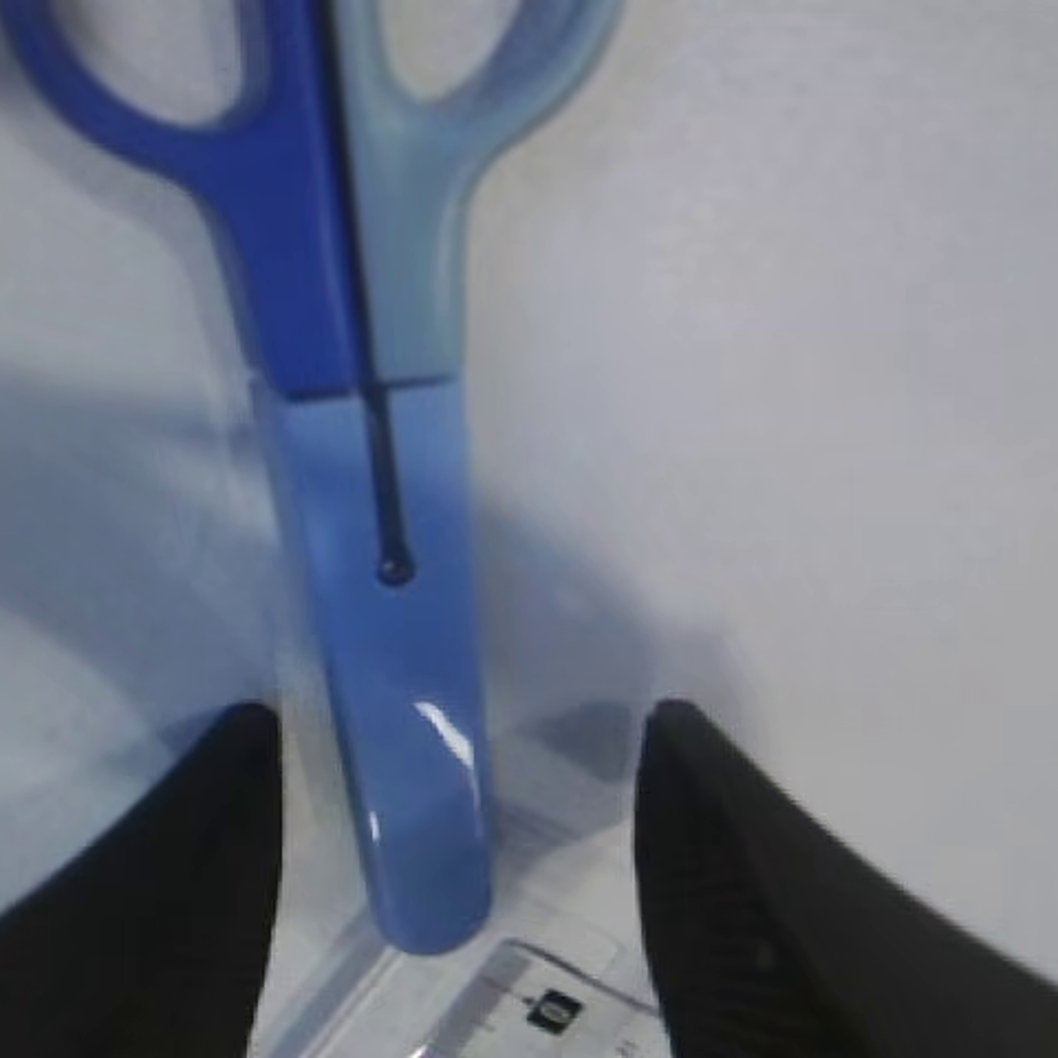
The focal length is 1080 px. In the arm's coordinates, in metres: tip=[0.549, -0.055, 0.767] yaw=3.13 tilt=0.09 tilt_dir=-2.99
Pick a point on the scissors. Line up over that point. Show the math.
Scissors: pixel (333, 181)
Where the gripper would land: (459, 778)
Offset right in the image ≈ -0.013 m
Offset up in the image ≈ 0.064 m
Image right, in the arm's axes = (cos(yaw), sin(yaw)) = (cos(3.13), sin(3.13)) = (-1.000, 0.012)
Image up, in the arm's axes = (-sin(yaw), cos(yaw)) = (-0.012, -1.000)
Move = offset right × image right + offset up × image up = -0.013 × (-1.000, 0.012) + 0.064 × (-0.012, -1.000) = (0.012, -0.064) m
Target = tip + move = (0.549, -0.055) + (0.012, -0.064) = (0.561, -0.119) m
Distance to move = √(0.012² + (-0.064)²) = 0.065 m
Already lined up (within 0.02 m)? 0.065 ≥ 0.02, so no
